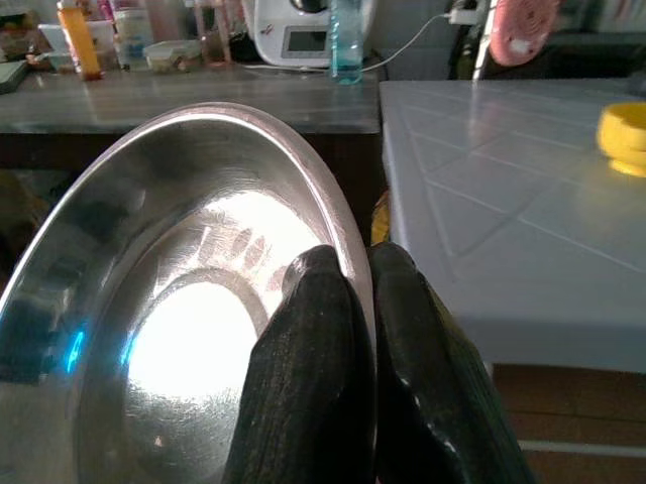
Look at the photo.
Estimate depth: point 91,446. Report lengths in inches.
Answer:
6.0
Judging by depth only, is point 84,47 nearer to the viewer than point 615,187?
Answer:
No.
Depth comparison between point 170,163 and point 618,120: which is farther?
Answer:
point 618,120
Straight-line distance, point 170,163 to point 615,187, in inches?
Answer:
15.8
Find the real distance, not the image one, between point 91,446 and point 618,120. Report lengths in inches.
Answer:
19.4
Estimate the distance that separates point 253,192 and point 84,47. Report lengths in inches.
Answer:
41.1
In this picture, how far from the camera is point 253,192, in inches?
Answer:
5.7
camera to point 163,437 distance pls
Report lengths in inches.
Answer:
5.5
